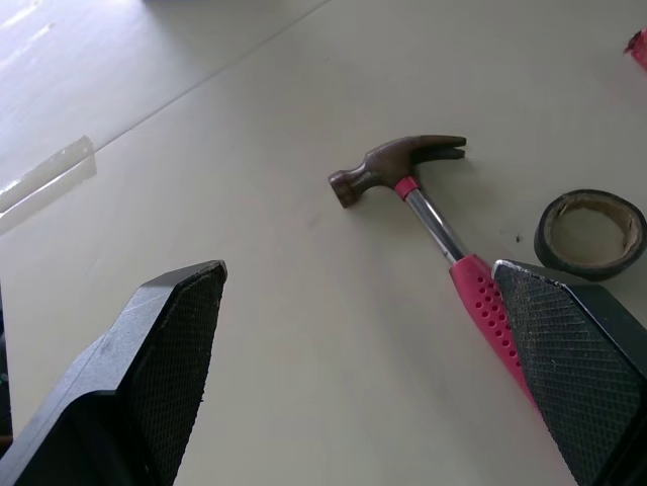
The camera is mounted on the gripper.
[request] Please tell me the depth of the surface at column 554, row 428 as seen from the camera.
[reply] around 7.6 centimetres
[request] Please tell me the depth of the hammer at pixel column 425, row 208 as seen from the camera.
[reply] around 20.2 centimetres
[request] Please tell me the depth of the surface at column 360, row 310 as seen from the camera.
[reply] around 19.6 centimetres
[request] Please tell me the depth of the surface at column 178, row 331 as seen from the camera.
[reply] around 7.1 centimetres
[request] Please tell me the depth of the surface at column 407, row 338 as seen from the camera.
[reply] around 18.2 centimetres
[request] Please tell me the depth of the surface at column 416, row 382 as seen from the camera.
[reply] around 17.1 centimetres
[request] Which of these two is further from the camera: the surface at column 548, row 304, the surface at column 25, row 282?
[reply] the surface at column 25, row 282
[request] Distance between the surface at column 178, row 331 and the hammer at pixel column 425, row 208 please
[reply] around 15.6 centimetres
